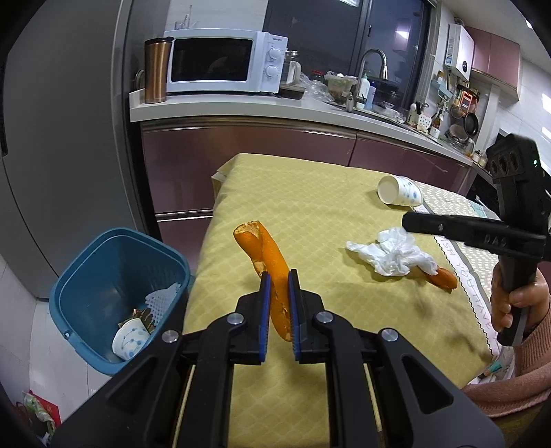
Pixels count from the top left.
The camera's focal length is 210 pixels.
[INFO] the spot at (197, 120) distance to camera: 20.1 inches
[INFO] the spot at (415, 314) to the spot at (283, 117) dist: 23.2 inches
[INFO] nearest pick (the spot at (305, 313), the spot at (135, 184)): the spot at (305, 313)
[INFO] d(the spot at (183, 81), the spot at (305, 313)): 31.0 inches
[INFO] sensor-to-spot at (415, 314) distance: 7.2 inches
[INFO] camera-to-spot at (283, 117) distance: 22.8 inches
